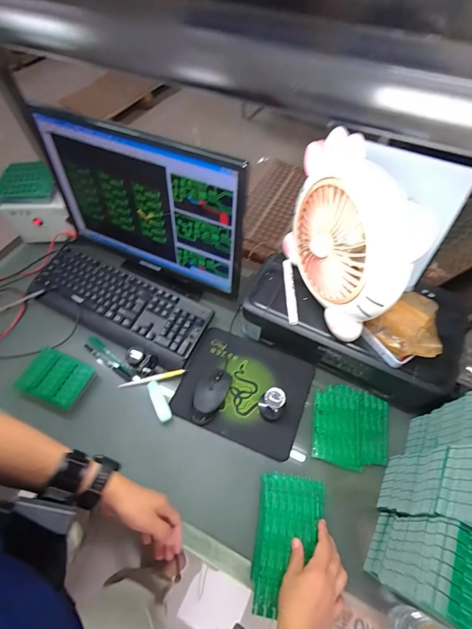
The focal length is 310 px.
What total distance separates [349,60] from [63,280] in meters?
0.756

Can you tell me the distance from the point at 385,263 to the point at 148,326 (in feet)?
1.606

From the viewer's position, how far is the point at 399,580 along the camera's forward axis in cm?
38.7

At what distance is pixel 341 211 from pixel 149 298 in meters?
0.456

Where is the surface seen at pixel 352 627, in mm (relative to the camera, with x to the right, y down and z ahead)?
(172, 463, 457)

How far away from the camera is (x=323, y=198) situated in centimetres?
49.7

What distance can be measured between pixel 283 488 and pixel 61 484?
34.5 cm

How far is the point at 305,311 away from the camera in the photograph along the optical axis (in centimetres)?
61.0

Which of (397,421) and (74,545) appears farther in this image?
(397,421)

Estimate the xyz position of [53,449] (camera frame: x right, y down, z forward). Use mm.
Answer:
(-228, 169, 387)

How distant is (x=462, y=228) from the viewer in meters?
1.348

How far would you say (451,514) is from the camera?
35.0cm

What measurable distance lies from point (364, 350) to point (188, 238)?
394mm

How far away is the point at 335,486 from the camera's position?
24.31 inches

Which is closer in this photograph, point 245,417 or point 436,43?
point 436,43

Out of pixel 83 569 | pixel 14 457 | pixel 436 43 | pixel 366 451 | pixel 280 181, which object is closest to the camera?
pixel 436 43

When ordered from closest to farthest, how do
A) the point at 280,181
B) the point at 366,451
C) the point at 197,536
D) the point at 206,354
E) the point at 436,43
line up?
the point at 436,43, the point at 197,536, the point at 366,451, the point at 206,354, the point at 280,181

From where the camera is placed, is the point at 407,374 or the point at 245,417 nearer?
the point at 407,374

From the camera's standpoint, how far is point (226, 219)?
53.9 centimetres

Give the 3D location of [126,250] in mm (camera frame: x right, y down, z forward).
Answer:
(-260, -151, 737)

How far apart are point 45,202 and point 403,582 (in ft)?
3.196

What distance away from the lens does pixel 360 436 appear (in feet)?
1.921

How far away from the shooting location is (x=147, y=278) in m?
0.750
